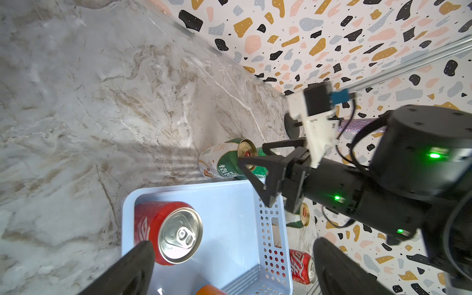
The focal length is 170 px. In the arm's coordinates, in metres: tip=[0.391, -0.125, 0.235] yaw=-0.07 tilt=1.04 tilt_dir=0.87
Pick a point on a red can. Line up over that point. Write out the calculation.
Red can: pixel (168, 222)
Spot straight below the gripper: (157, 230)
Gap right in the image ≈ 0.010 m
Gap up in the image ≈ 0.007 m
Image right, in the arm's axes = (cos(yaw), sin(yaw)) = (cos(-0.07), sin(-0.07)) = (0.998, -0.070)
Image up, in the arm's axes = (-sin(yaw), cos(yaw)) = (0.070, 0.998)
Move = gap right · image right + gap up · image up = 0.010 · (0.998, -0.070) + 0.007 · (0.070, 0.998) = (0.010, 0.006) m
Goal = tip + move = (0.391, -0.125) + (0.010, 0.006) = (0.401, -0.119) m
Length of the move = √(0.010² + 0.006²) = 0.012 m
Lined up before the move (within 0.02 m)? 0.012 < 0.02, so yes
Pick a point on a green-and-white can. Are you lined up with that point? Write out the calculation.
Green-and-white can: pixel (218, 158)
Spot straight below the gripper: (157, 230)
Gap right in the image ≈ 0.108 m
Gap up in the image ≈ 0.100 m
Image right, in the arm's axes = (cos(yaw), sin(yaw)) = (cos(-0.07), sin(-0.07)) = (0.998, -0.070)
Image up, in the arm's axes = (-sin(yaw), cos(yaw)) = (0.070, 0.998)
Move = gap right · image right + gap up · image up = 0.108 · (0.998, -0.070) + 0.100 · (0.070, 0.998) = (0.115, 0.092) m
Goal = tip + move = (0.391, -0.125) + (0.115, 0.092) = (0.506, -0.033) m
Length of the move = √(0.115² + 0.092²) = 0.147 m
Lined up (within 0.02 m)? 0.147 ≥ 0.02, so no
